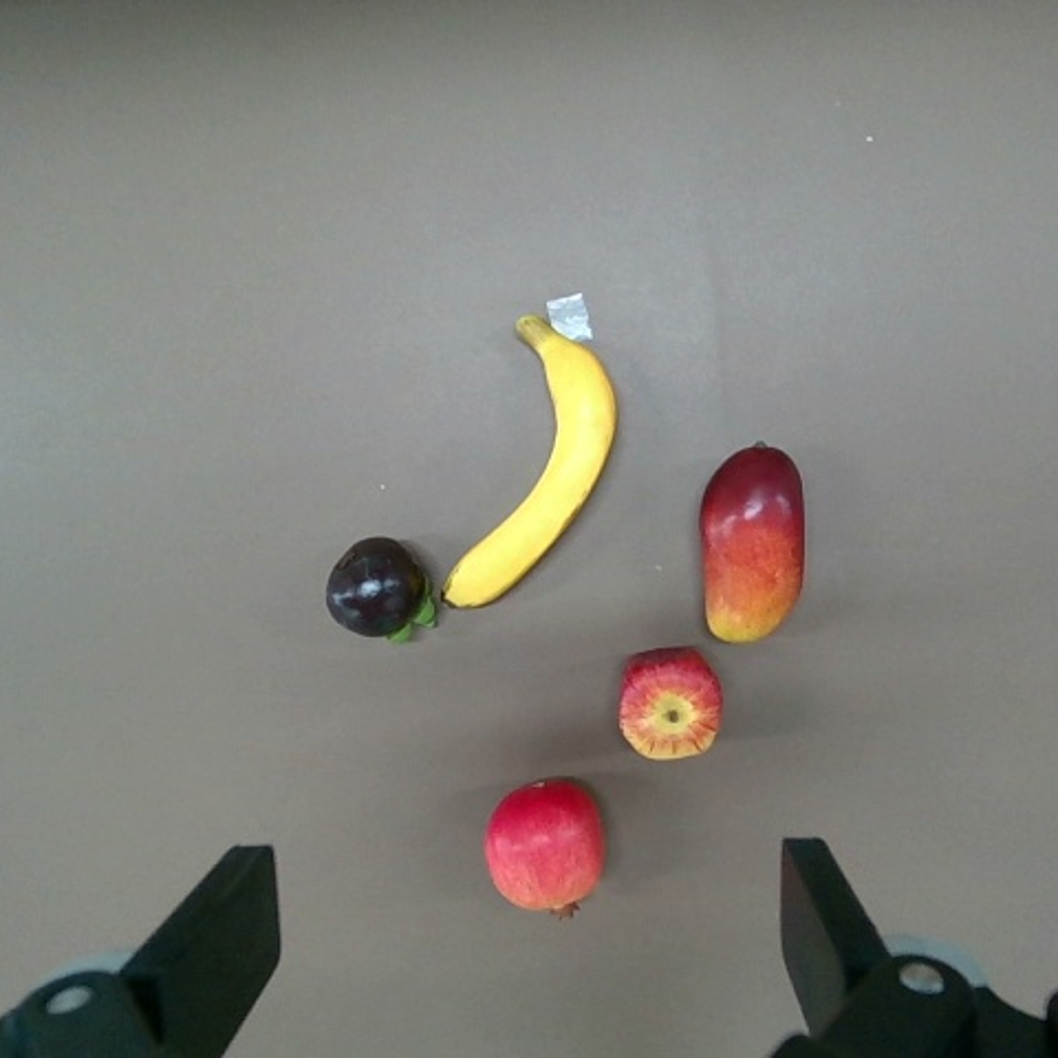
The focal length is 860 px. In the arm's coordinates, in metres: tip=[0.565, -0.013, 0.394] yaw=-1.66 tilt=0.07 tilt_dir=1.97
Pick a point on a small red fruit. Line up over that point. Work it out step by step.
Small red fruit: pixel (545, 843)
Where the gripper would land: (611, 559)
Offset right in the image: about -0.041 m
Offset up in the image: about -0.165 m
Image right, in the arm's axes = (cos(yaw), sin(yaw)) = (cos(-1.66), sin(-1.66)) = (-0.089, -0.996)
Image up, in the arm's axes = (-sin(yaw), cos(yaw)) = (0.996, -0.089)
Move = offset right * image right + offset up * image up = -0.041 * (-0.089, -0.996) + (-0.165) * (0.996, -0.089) = (-0.161, 0.056) m
Goal = tip + move = (0.565, -0.013) + (-0.161, 0.056) = (0.404, 0.043) m
Distance to move = sqrt((-0.161)^2 + 0.056^2) = 0.170 m
Lined up before moving (within 0.02 m)? 0.170 >= 0.02, so no
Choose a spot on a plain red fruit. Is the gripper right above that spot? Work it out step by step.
Plain red fruit: pixel (750, 508)
Where the gripper would land: (611, 559)
Offset right in the image: about 0.084 m
Offset up in the image: about 0.038 m
Image right, in the arm's axes = (cos(yaw), sin(yaw)) = (cos(-1.66), sin(-1.66)) = (-0.089, -0.996)
Image up, in the arm's axes = (-sin(yaw), cos(yaw)) = (0.996, -0.089)
Move = offset right * image right + offset up * image up = 0.084 * (-0.089, -0.996) + 0.038 * (0.996, -0.089) = (0.030, -0.087) m
Goal = tip + move = (0.565, -0.013) + (0.030, -0.087) = (0.595, -0.100) m
Distance to move = sqrt(0.030^2 + (-0.087)^2) = 0.092 m
Lined up (within 0.02 m)? 0.092 >= 0.02, so no
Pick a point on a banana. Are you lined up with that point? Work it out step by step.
Banana: pixel (501, 560)
Where the gripper would land: (611, 559)
Offset right in the image: about -0.066 m
Offset up in the image: about 0.005 m
Image right, in the arm's axes = (cos(yaw), sin(yaw)) = (cos(-1.66), sin(-1.66)) = (-0.089, -0.996)
Image up, in the arm's axes = (-sin(yaw), cos(yaw)) = (0.996, -0.089)
Move = offset right * image right + offset up * image up = -0.066 * (-0.089, -0.996) + 0.005 * (0.996, -0.089) = (0.011, 0.065) m
Goal = tip + move = (0.565, -0.013) + (0.011, 0.065) = (0.576, 0.052) m
Distance to move = sqrt(0.011^2 + 0.065^2) = 0.066 m
Lined up (within 0.02 m)? 0.066 >= 0.02, so no
